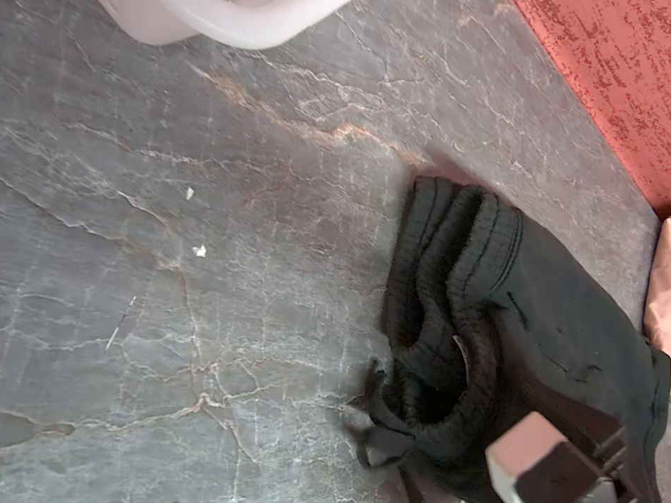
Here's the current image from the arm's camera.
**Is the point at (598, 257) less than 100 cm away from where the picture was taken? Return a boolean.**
true

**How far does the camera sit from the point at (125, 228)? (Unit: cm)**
25.5 cm

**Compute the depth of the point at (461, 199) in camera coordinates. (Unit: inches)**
14.0 in

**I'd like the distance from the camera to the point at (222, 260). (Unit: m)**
0.279 m

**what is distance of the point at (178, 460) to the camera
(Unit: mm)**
252 mm

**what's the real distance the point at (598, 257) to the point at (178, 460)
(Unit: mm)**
514 mm

